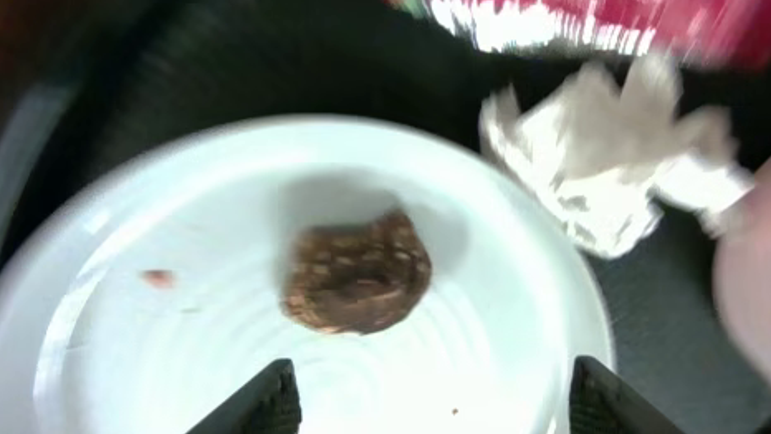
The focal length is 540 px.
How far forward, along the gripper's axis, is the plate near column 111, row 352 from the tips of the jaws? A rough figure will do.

5 centimetres

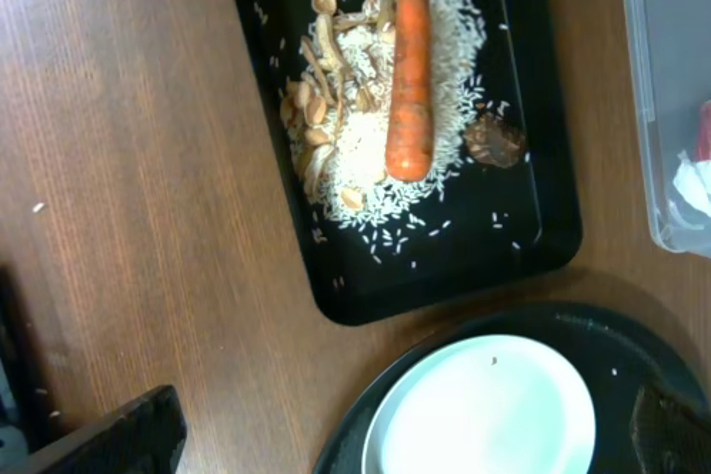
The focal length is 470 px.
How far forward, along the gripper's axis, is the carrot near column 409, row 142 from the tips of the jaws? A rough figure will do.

21 centimetres

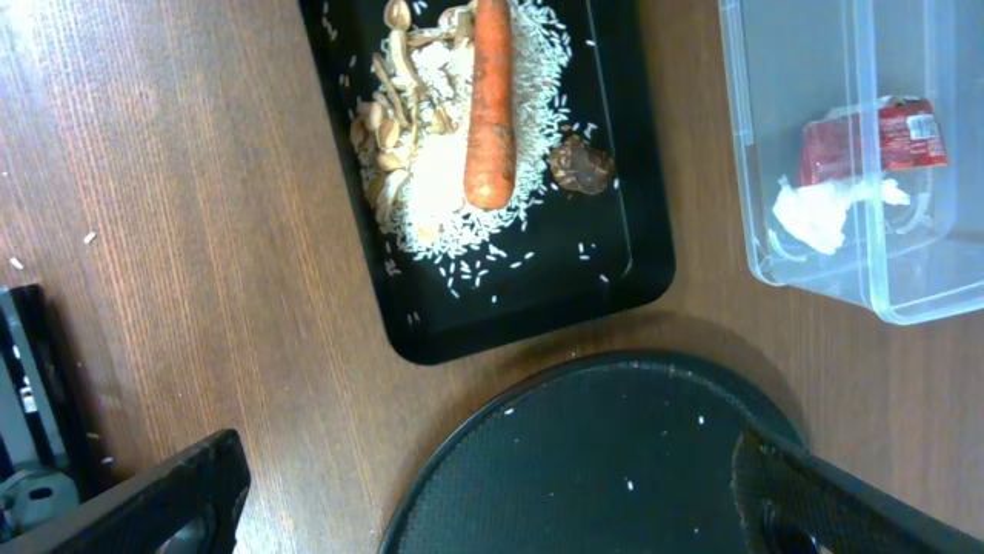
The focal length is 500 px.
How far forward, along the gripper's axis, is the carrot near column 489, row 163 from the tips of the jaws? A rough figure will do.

21 centimetres

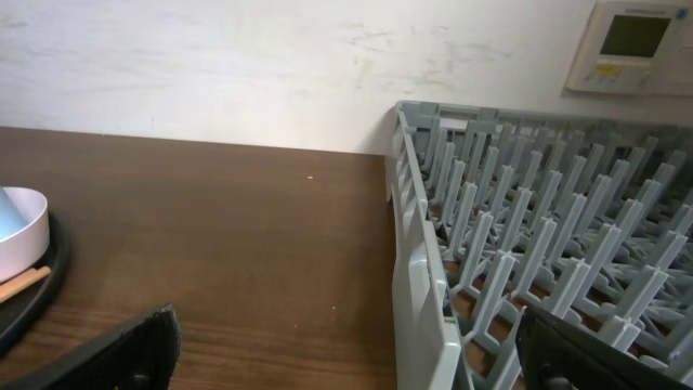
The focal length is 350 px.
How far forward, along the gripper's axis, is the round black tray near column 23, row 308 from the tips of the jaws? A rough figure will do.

15 centimetres

